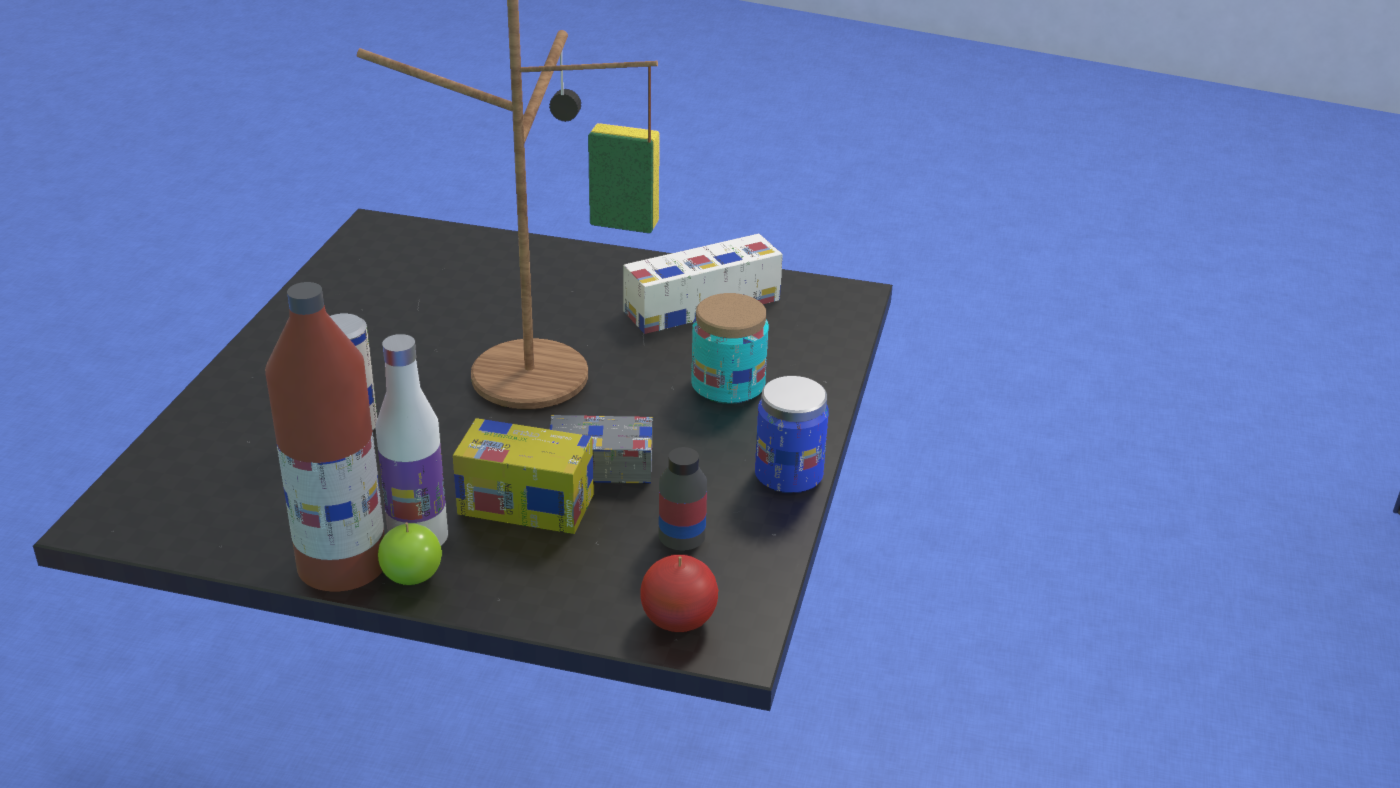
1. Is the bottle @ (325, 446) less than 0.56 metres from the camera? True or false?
false
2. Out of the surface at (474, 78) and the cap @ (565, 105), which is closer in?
cap @ (565, 105)
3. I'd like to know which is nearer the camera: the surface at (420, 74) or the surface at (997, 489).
surface at (420, 74)
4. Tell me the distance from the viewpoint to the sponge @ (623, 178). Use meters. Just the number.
1.64
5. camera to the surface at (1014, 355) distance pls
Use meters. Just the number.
3.40
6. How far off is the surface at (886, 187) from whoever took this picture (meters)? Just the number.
4.07
